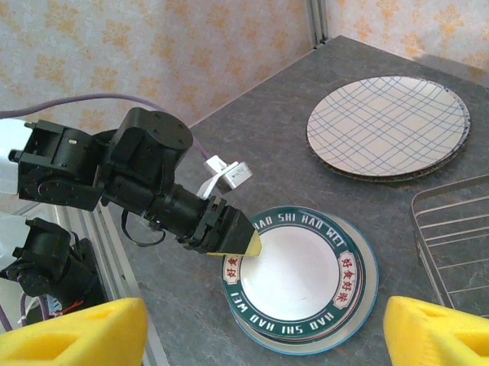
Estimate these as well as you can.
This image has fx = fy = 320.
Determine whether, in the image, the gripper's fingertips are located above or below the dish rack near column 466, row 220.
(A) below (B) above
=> A
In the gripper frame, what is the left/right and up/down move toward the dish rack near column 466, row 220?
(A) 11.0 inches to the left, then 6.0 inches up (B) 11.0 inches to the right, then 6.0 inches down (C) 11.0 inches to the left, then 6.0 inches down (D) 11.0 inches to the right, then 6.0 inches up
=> B
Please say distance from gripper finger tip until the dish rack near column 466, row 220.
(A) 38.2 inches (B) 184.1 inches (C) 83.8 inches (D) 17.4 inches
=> D
